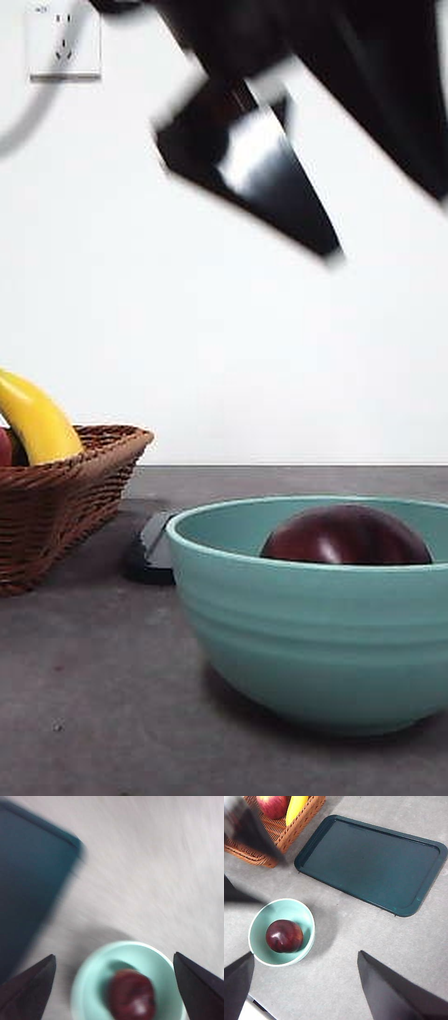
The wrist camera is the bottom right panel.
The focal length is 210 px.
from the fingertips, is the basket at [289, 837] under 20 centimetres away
no
